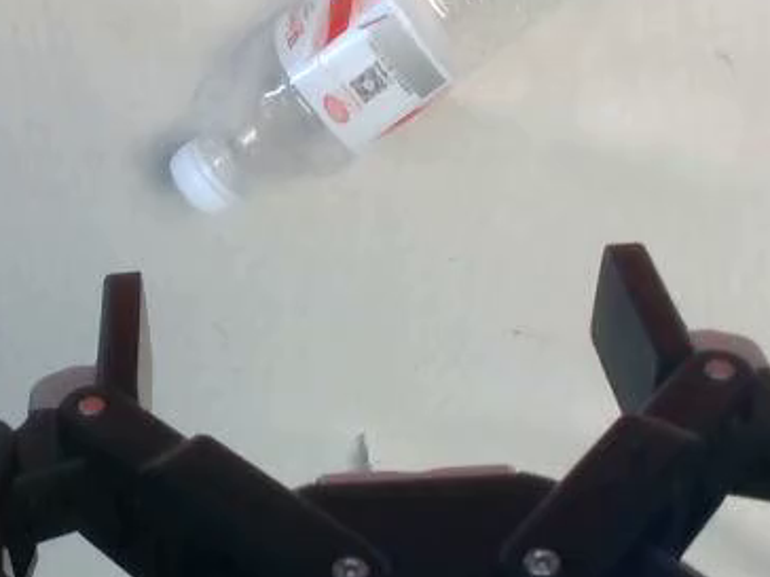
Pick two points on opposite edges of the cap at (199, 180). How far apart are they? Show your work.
Real span ≈ 3.1 cm
Edges: (178, 148), (219, 210)
Span in pixels = √((219 - 178)² + (210 - 148)²) = 74 px
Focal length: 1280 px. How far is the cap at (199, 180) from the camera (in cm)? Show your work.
Distance = focal length × real span / span in pixels = 1280 × 3.1 / 74 = 53.6 cm
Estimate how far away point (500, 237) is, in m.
0.622
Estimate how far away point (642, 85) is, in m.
0.570
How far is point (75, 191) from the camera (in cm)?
60.2
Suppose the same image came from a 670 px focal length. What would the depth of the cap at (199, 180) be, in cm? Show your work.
Distance = focal length × real span / span in pixels = 670 × 3.1 / 74 = 28.1 cm
